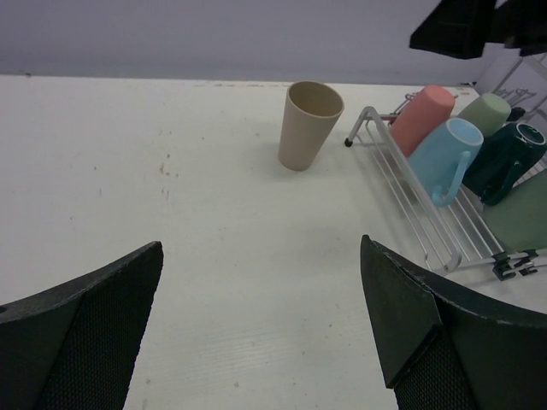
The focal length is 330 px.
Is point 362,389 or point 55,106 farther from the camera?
point 55,106

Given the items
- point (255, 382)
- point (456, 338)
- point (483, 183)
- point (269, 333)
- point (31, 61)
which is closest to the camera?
point (456, 338)

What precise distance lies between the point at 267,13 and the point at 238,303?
0.531 m

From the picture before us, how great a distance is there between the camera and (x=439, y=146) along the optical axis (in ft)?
1.575

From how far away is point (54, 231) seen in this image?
0.420 metres

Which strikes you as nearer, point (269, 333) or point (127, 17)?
point (269, 333)

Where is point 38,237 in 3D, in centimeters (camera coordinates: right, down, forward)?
(-30.1, 3.7, 41.3)

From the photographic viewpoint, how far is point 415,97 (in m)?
0.533

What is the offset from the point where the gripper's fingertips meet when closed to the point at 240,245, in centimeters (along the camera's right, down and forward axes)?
(-4.5, 2.8, 31.7)

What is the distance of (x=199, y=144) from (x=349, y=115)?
0.321 m

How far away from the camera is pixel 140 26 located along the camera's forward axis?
588 mm

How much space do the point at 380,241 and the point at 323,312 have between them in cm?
15.7

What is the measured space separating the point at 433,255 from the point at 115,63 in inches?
26.15

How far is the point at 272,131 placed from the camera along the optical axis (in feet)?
2.020

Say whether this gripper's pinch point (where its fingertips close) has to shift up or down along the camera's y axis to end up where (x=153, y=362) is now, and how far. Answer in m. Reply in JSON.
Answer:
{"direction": "down", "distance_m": 0.144}

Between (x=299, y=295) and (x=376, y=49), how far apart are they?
60.1cm

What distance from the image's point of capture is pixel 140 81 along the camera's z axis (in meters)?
0.624

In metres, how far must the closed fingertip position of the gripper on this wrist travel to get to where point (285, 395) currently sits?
0.287

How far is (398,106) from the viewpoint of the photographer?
2.473 feet

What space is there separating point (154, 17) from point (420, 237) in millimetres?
592

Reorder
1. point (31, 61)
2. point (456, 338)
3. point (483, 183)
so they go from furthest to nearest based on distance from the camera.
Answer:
point (31, 61) > point (483, 183) > point (456, 338)

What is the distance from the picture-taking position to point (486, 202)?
53.4 centimetres

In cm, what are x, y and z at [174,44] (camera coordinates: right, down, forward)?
(-19.8, -31.0, 62.9)

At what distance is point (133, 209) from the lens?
462 mm

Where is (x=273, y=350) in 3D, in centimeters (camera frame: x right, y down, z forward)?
(-0.6, 16.9, 39.3)

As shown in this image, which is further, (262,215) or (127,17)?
(127,17)

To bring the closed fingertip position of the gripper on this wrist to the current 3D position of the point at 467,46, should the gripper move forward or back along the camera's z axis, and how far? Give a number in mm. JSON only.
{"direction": "forward", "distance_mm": 114}
